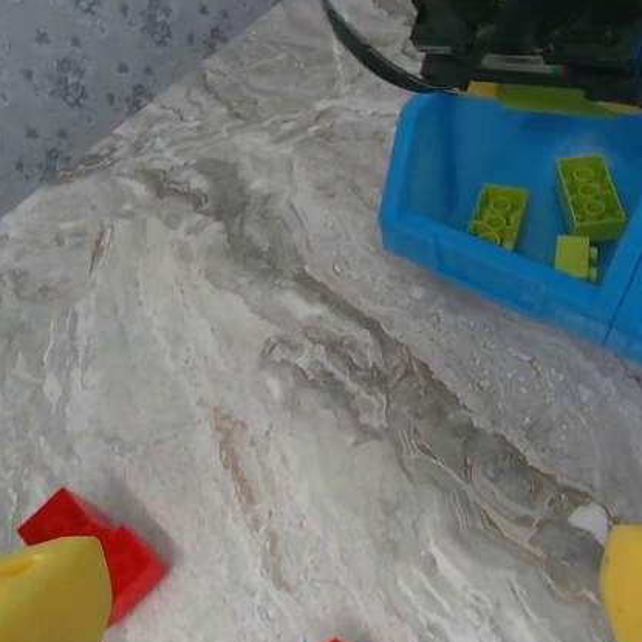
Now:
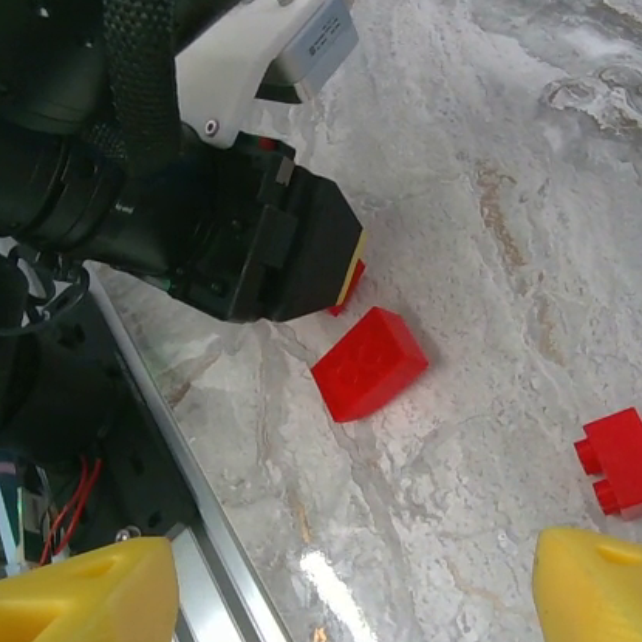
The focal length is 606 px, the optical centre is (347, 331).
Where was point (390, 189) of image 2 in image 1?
[141, 435]
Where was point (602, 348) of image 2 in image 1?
[320, 574]
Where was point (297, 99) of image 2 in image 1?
moved
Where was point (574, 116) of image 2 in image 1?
[288, 368]
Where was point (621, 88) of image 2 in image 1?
[321, 345]
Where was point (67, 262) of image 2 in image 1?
moved
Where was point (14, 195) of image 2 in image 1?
moved
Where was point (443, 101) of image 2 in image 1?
[184, 350]
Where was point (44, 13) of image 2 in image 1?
moved
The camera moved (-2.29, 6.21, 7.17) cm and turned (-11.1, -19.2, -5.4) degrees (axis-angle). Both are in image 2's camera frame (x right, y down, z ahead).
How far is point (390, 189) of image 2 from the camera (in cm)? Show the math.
Match in image 1: (141, 435)
Lens distortion: small
With the camera's turn undone = (141, 435) rotated by (11.1, 19.2, 5.4) degrees = (350, 304)
Disparity in y = 304 - 189 = 115 px
Pixels from centre = 304 - 331 = -27 px
Depth = (focal length * move down - pixels from centre * move ahead) / disparity = (606 * 6.21 - (-27) * 7.17) / 115 = (3763.26 - (-193.59)) / 115 = 3956.85 / 115 = 34.4 cm
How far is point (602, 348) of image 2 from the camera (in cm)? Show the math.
Match in image 1: (320, 574)
Lens distortion: small
With the camera's turn undone = (320, 574) rotated by (11.1, 19.2, 5.4) degrees = (507, 457)
Disparity in y = 457 - 348 = 109 px
Pixels from centre = 457 - 331 = 126 px
Depth = (focal length * move down - pixels from centre * move ahead) / disparity = (606 * 6.21 - 126 * 7.17) / 109 = (3763.26 - 903.42) / 109 = 2859.84 / 109 = 26.2 cm
